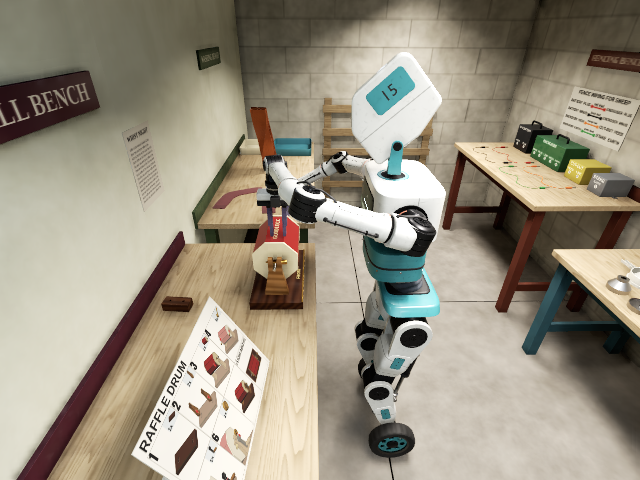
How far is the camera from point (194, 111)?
1.893 m

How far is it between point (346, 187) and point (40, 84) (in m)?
3.112

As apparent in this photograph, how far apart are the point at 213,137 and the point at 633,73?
2.610 meters

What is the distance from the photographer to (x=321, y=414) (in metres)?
1.783

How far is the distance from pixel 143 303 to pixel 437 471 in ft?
4.808

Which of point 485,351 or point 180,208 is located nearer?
point 180,208

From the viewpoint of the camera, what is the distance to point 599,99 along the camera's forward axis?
230.3cm

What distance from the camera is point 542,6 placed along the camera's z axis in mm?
2876

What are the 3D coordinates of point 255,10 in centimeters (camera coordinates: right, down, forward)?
(-54.5, -194.0, 290.4)

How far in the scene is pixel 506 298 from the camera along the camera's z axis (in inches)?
93.13

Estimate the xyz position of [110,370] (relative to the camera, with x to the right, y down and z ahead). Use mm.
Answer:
(-649, 404, 1064)

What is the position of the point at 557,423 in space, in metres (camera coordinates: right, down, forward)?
(1.210, 0.935, 1.750)

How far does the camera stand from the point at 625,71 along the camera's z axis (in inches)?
83.37

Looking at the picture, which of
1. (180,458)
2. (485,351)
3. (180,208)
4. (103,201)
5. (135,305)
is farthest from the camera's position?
(485,351)

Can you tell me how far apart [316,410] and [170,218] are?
107.3 cm

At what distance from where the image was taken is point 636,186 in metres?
2.042

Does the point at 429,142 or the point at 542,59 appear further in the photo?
the point at 429,142

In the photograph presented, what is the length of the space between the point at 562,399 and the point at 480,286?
37.90 inches

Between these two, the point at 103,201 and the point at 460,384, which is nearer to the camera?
the point at 103,201

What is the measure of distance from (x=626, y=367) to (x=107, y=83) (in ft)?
9.690

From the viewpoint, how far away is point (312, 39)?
119.02 inches

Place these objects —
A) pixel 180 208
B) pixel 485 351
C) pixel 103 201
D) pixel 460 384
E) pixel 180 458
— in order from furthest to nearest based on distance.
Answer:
1. pixel 485 351
2. pixel 460 384
3. pixel 180 208
4. pixel 103 201
5. pixel 180 458

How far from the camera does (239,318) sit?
4.126 ft
